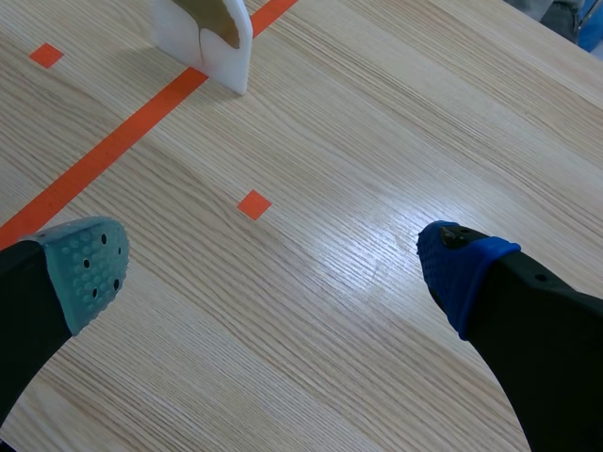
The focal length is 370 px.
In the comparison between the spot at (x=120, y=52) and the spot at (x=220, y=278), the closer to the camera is the spot at (x=220, y=278).
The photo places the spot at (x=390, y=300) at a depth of 29 cm.
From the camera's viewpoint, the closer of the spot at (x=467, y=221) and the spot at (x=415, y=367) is the spot at (x=415, y=367).
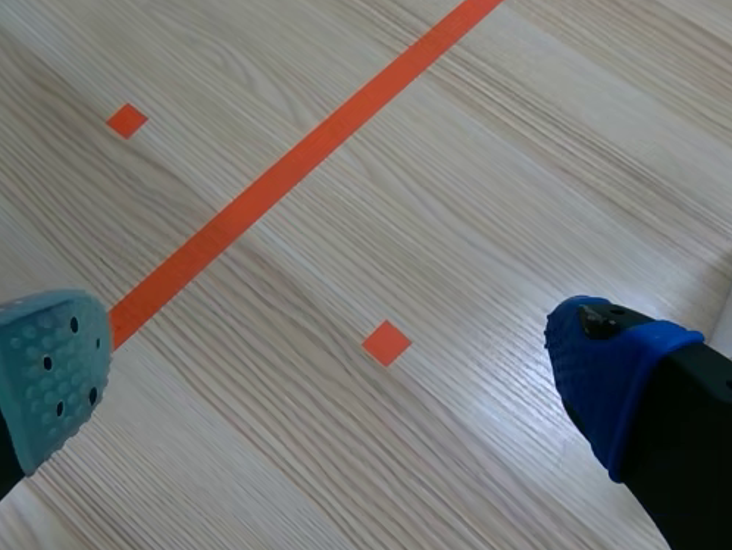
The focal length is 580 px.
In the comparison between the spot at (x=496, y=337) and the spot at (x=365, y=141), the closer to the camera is the spot at (x=496, y=337).
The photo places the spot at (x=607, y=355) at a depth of 9 cm.
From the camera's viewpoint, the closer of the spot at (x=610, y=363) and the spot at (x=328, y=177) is the spot at (x=610, y=363).
